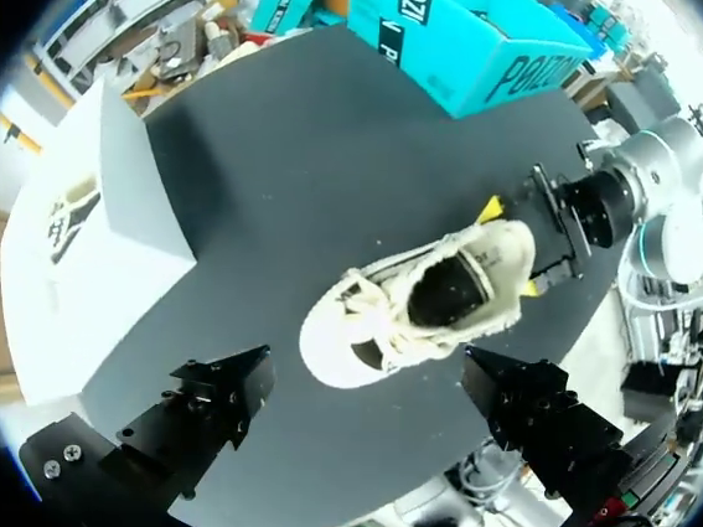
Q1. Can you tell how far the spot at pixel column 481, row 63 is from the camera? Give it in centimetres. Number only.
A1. 19.9

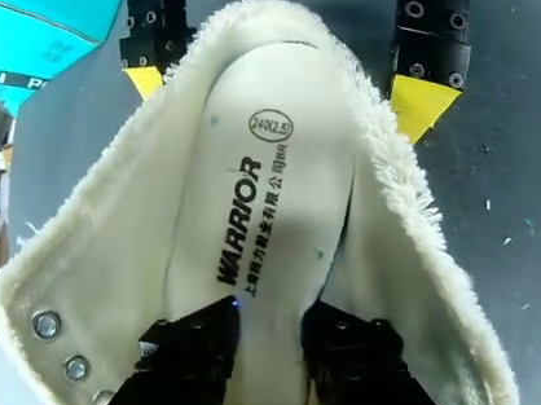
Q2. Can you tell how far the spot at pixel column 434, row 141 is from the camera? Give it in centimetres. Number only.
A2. 9.5

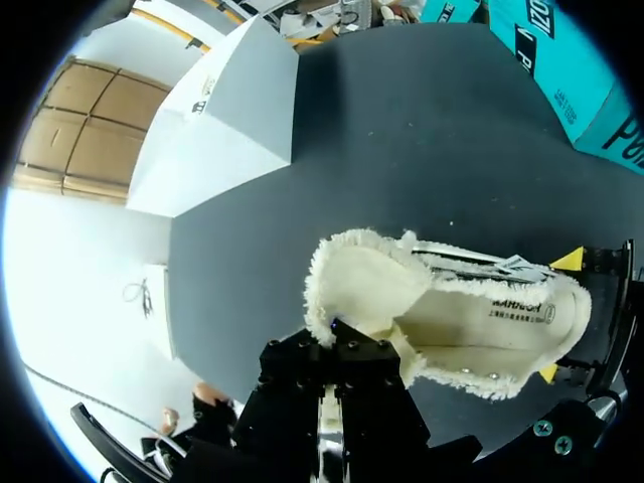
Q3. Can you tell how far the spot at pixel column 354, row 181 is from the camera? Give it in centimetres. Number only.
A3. 22.1

